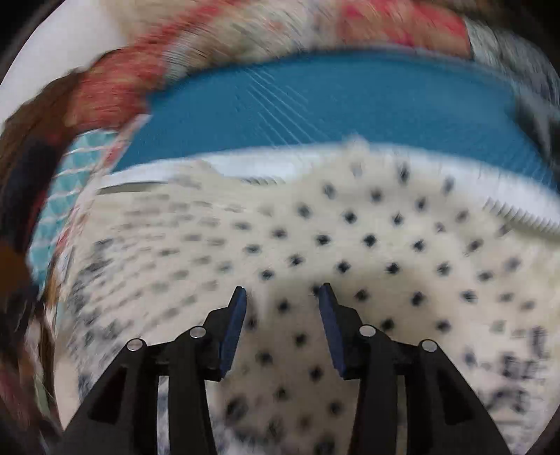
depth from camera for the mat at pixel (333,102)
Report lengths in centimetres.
About 18.5 cm.

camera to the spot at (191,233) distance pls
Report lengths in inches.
About 6.5 in.

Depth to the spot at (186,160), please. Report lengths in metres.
About 0.223 m.

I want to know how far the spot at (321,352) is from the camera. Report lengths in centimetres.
About 9.8 cm.

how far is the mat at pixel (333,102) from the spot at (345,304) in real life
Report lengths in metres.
About 0.194 m.

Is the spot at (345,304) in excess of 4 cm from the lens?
Yes.

